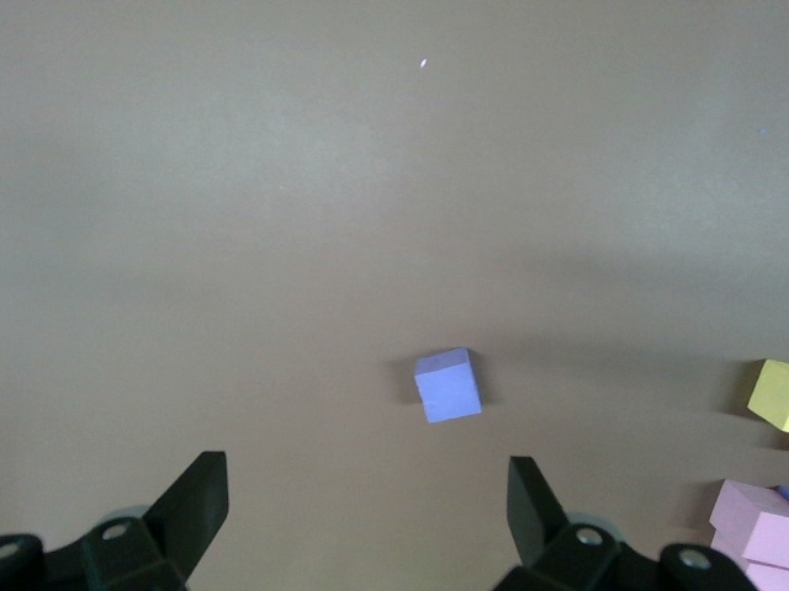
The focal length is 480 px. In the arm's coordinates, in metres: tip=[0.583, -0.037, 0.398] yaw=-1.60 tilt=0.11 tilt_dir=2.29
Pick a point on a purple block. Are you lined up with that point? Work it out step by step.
Purple block: pixel (445, 374)
Spot straight below the gripper: (418, 297)
Error right in the image: about 0.030 m
Error up in the image: about -0.076 m
Image right, in the arm's axes = (cos(yaw), sin(yaw)) = (cos(-1.60), sin(-1.60)) = (-0.029, -1.000)
Image up, in the arm's axes = (-sin(yaw), cos(yaw)) = (1.000, -0.029)
Move = error right * image right + error up * image up = 0.030 * (-0.029, -1.000) + (-0.076) * (1.000, -0.029) = (-0.077, -0.028) m
New position = tip + move = (0.583, -0.037) + (-0.077, -0.028) = (0.506, -0.065) m
Length of the move = sqrt((-0.077)^2 + (-0.028)^2) = 0.082 m
Lined up (within 0.02 m)? 0.082 >= 0.02, so no
